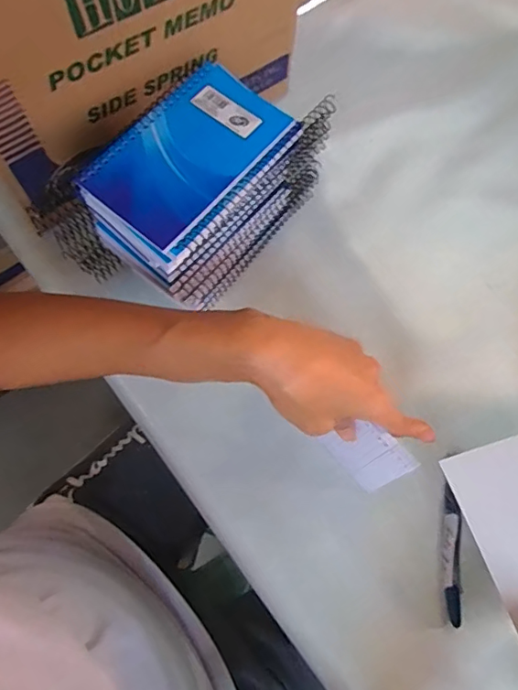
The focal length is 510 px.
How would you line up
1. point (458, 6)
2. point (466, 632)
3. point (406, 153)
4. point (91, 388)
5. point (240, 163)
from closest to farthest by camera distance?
point (240, 163)
point (466, 632)
point (406, 153)
point (458, 6)
point (91, 388)

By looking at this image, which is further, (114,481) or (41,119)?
(114,481)

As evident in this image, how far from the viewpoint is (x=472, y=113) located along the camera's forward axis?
54.3cm

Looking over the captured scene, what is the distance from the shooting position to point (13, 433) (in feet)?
4.040

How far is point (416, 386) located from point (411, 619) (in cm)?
18.4

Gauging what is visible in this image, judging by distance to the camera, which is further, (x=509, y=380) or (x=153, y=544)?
(x=153, y=544)

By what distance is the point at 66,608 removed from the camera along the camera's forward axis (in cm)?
39.7

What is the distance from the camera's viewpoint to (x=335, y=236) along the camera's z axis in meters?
0.492

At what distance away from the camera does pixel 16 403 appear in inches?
49.53

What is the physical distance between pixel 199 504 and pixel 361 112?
0.416 m

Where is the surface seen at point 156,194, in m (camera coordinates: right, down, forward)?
(-0.066, -0.097, 0.332)

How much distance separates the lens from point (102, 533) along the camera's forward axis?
52.5cm

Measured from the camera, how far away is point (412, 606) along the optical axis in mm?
390

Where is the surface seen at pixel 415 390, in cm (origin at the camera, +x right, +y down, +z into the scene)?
(13.6, 4.0, 44.8)

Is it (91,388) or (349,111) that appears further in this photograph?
(91,388)

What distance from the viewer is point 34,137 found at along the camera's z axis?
0.395 metres

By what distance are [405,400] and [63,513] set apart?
36.8 centimetres

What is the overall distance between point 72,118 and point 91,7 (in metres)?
0.086

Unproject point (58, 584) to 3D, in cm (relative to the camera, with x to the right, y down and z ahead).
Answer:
(-16.4, 19.6, 42.0)

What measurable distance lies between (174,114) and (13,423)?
1098 mm

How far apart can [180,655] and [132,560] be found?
0.109m

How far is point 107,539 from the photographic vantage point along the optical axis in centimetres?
52.1

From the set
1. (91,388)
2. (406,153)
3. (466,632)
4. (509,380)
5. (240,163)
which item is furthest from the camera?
(91,388)
